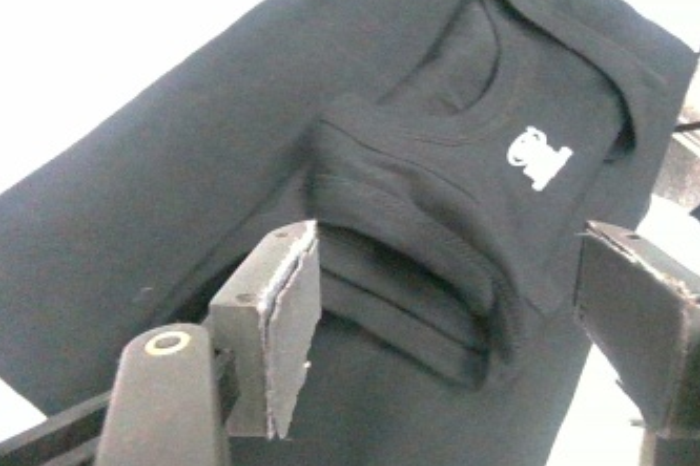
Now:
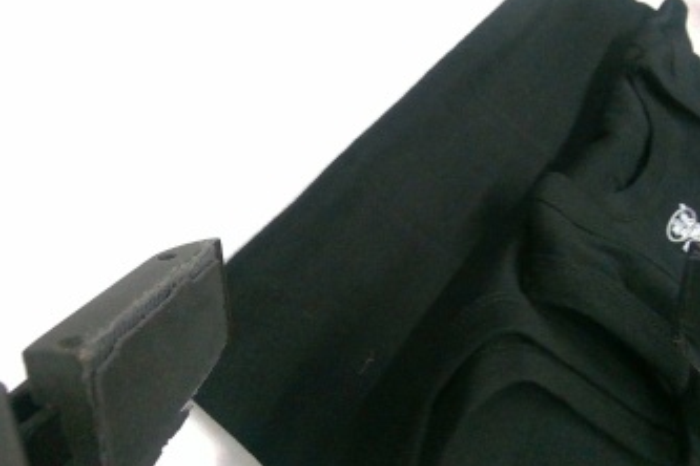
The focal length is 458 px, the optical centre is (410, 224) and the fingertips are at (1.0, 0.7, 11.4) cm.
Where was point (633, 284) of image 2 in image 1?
[423, 202]
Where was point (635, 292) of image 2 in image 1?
[425, 210]
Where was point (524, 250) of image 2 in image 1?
[310, 174]
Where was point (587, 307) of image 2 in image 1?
[368, 226]
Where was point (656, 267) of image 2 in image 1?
[452, 185]
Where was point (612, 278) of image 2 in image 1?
[398, 196]
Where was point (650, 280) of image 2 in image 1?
[444, 198]
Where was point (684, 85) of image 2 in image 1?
[544, 3]
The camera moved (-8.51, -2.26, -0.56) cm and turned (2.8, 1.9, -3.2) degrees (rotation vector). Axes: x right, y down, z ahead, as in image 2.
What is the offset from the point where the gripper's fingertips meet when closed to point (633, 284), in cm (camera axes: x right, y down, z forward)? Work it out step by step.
Same point in image 1: (423, 202)
Lens distortion: small
Corrected for the turn = (423, 202) rotated by (-2.8, -1.9, 3.2) degrees = (408, 225)
Shift in x = 408 - 633 = -225 px
Pixels from centre = 408 - 410 = -2 px
Depth = (focal length * move right - pixels from centre * move ahead) / shift = (458 * (-8.51) - (-2) * (-0.56)) / (-225) = (-3897.58 - 1.12) / (-225) = -3898.7 / (-225) = 17.3 cm
Right of the camera = (x - centre x) * depth / focal length = (633 - 410) * 17.3 / 458 = 8.4 cm
Down from the camera = (y - centre y) * depth / focal length = (284 - 224) * 17.3 / 458 = 2.3 cm
Offset = (right, down, depth) - fingertips = (8.4, 2.3, 17.3) - (1.0, 0.7, 11.4) = (7.4, 1.6, 5.9) cm
If I closed now, would that point be between the fingertips? no
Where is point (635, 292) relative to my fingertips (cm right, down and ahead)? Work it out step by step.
Same point in image 1: (425, 210)
Lens distortion: small
Corrected for the turn = (425, 210) rotated by (-2.8, -1.9, 3.2) degrees = (410, 233)
Shift in x = 410 - 635 = -225 px
Pixels from centre = 410 - 410 = 0 px
Depth = (focal length * move right - pixels from centre * move ahead) / shift = (458 * (-8.51) - 0 * (-0.56)) / (-225) = (-3897.58 - 0) / (-225) = -3897.58 / (-225) = 17.3 cm
Right of the camera = (x - centre x) * depth / focal length = (635 - 410) * 17.3 / 458 = 8.5 cm
Down from the camera = (y - centre y) * depth / focal length = (292 - 224) * 17.3 / 458 = 2.6 cm
Offset = (right, down, depth) - fingertips = (8.5, 2.6, 17.3) - (1.0, 0.7, 11.4) = (7.5, 1.9, 5.9) cm
If I closed now, would that point be between the fingertips? no
